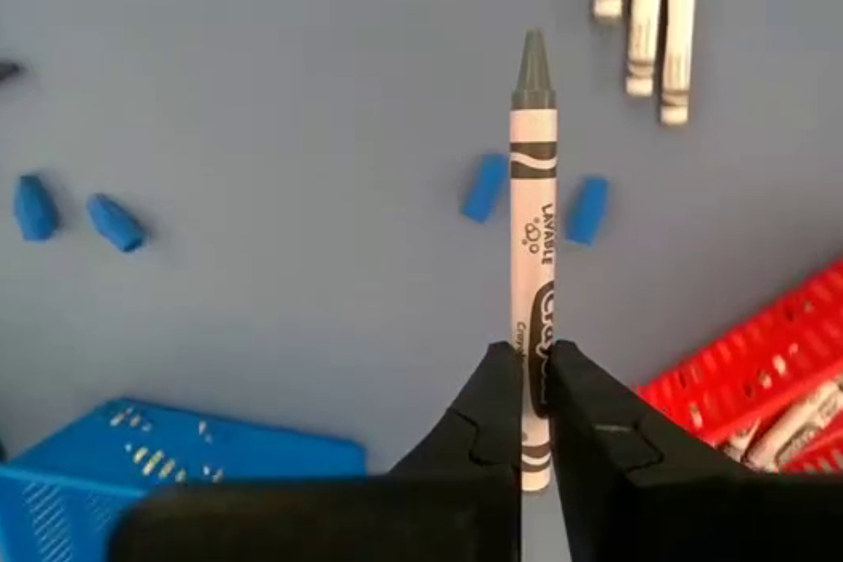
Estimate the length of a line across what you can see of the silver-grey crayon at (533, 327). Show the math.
Actual size: about 8.7 cm
Opposite edges: (533, 31), (533, 492)
Size in pixels = 492 - 31 = 461 px
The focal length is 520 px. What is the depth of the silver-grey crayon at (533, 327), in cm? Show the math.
Depth = focal length * actual size / size in pixels = 520 * 8.7 / 461 = 9.8 cm
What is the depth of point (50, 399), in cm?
25.2
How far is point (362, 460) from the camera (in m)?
0.25
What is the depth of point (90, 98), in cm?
18.6
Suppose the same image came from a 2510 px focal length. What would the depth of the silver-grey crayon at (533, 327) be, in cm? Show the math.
Depth = focal length * actual size / size in pixels = 2510 * 8.7 / 461 = 47.4 cm
